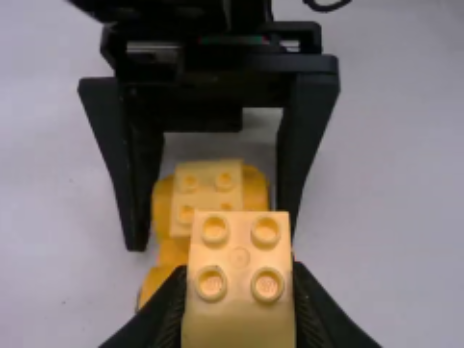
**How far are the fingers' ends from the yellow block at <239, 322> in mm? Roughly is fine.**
18 millimeters

